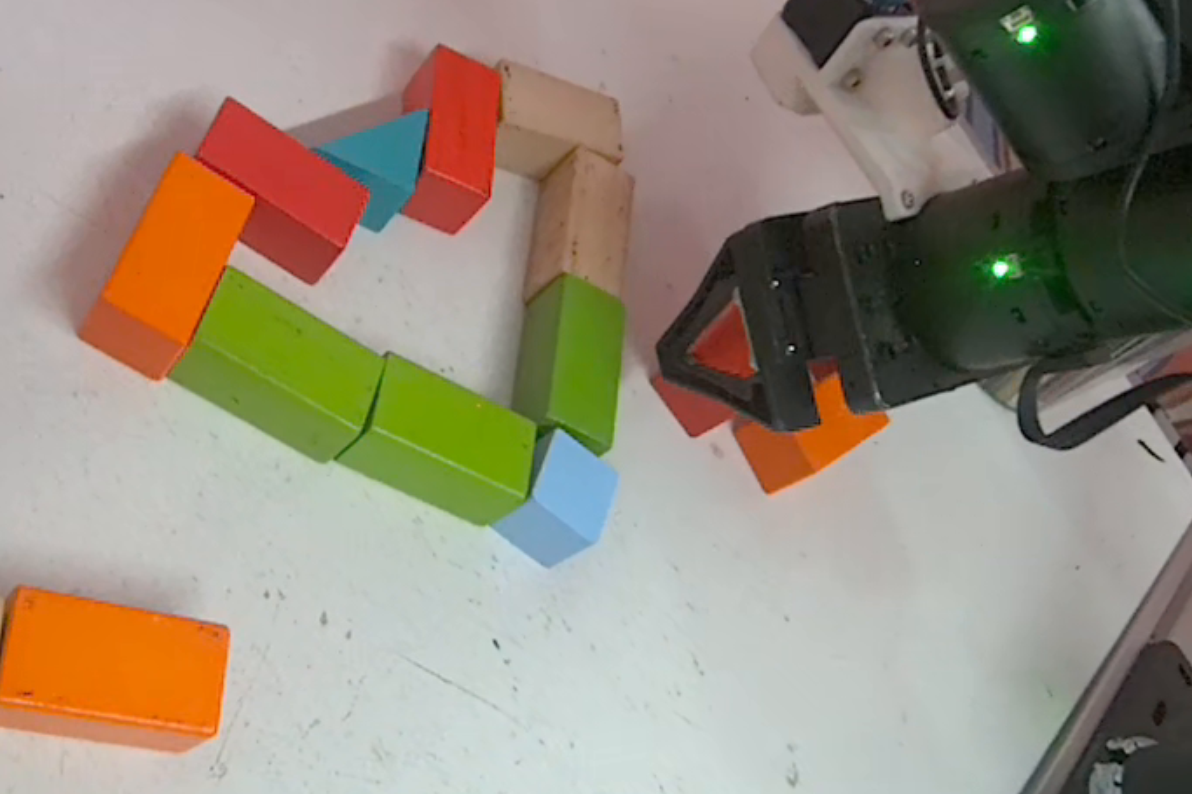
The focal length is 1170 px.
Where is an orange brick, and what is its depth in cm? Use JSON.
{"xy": [187, 234], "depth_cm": 37.3}
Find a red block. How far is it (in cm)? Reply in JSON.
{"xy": [304, 191], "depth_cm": 40.2}
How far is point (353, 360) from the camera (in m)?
0.383
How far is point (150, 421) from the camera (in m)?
0.374
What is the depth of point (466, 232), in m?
0.469
